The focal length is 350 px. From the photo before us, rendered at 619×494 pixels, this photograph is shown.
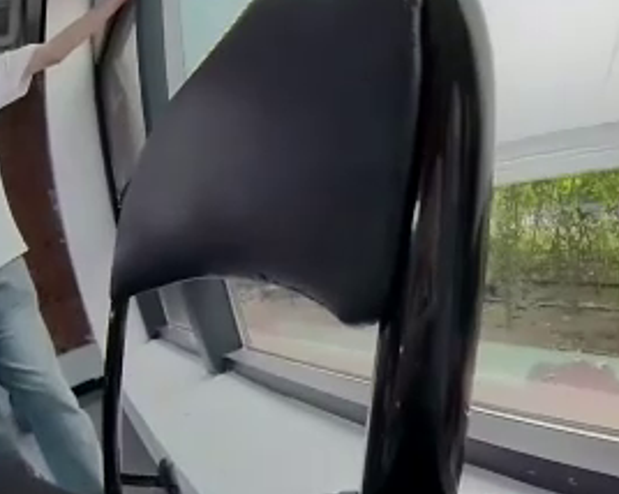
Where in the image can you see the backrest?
(292,139)

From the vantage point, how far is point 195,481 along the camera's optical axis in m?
0.513

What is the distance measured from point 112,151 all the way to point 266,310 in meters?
1.254

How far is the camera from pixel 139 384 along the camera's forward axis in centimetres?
111.0

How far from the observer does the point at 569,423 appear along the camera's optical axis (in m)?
0.330

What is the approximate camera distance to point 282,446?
55.5 cm

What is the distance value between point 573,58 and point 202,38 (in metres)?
0.902

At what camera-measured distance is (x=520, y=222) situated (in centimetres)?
40.5

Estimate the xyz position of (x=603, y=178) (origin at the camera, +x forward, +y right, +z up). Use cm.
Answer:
(30.8, 31.6, 9.5)

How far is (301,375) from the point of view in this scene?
29.08 inches

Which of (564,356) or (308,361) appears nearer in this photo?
(564,356)

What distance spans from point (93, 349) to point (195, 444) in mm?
2011

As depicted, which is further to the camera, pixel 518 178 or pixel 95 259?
pixel 95 259

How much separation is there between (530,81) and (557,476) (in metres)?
0.458

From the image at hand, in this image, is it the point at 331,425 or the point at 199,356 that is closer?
the point at 331,425

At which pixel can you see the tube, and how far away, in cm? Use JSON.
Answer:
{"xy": [414, 442], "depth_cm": 6.7}

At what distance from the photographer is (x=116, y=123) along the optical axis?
5.554 feet

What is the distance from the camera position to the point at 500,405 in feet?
1.390

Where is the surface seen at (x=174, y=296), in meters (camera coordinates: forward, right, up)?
(1.751, -0.670, -0.224)
